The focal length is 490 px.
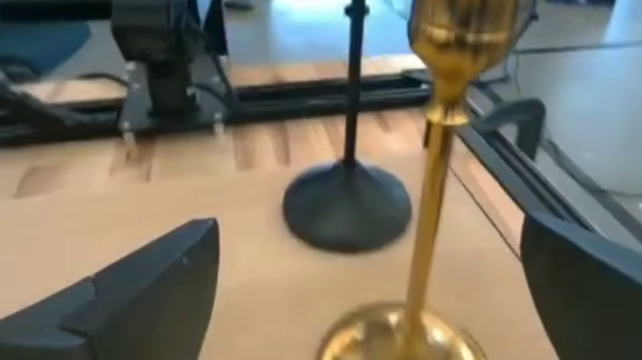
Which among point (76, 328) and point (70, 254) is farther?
point (70, 254)

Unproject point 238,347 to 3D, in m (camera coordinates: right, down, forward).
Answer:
(-0.034, 0.068, 0.205)

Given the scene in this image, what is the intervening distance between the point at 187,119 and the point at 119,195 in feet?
1.07

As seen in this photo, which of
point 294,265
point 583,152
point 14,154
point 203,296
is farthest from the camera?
point 583,152

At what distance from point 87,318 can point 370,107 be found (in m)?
0.61

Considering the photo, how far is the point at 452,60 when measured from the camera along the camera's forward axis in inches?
4.09

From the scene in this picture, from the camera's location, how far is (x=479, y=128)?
0.58m

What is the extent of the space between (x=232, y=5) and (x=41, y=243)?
11.886 feet

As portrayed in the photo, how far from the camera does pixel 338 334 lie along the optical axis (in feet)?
0.66

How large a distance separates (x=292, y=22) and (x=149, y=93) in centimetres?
286.7

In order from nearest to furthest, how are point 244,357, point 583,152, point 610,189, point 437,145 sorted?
point 437,145 < point 244,357 < point 610,189 < point 583,152

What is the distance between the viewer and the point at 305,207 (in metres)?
0.26

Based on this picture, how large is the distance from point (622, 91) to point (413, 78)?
2.38 meters

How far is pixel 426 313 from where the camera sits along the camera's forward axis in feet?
0.69

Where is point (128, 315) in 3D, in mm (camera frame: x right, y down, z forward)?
(-26, 18, 67)

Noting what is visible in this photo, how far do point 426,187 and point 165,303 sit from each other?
7.9cm

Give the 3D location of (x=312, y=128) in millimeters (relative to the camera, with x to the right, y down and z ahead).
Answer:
(-11, -66, 620)

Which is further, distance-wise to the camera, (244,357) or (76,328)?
(244,357)

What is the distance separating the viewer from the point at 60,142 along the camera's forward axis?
59.1cm

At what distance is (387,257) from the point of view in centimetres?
24.5

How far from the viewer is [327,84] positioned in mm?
683

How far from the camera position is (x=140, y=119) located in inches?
23.32

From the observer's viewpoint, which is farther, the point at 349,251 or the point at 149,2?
the point at 149,2
